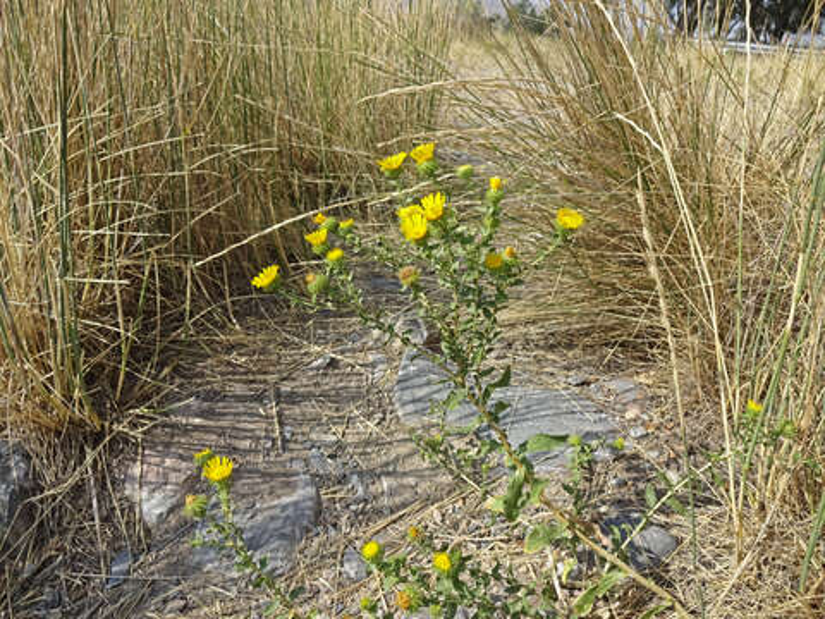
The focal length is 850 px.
[request] Depth reading at the gray stone at (513,420)?
A. 3.00 m
B. 1.84 m
C. 1.13 m
[reply] C. 1.13 m
[request] What's the distance to the surface at (568,353) from the camera position?
A. 1.23 m
B. 2.08 m
[reply] A. 1.23 m
[request] is the surface at (43,126) closer than 0.6 m to the camera
A. No
B. Yes
[reply] A. No
[request] What's the z-distance of the surface at (219,62) from the camera?
A. 0.35 m
B. 1.27 m
C. 0.67 m
[reply] B. 1.27 m
[request] Along the viewing direction, how far away is the surface at (227,159)?
A. 2.77 m
B. 1.31 m
[reply] B. 1.31 m
[request] Tell me how far it is between the gray stone at (513,420) and the surface at (43,126).
A. 0.71 m
B. 0.35 m
[reply] A. 0.71 m
[request] What's the straight distance from the surface at (568,353) over to the surface at (227,159)?
A. 1.25 m
B. 0.59 m
[reply] B. 0.59 m
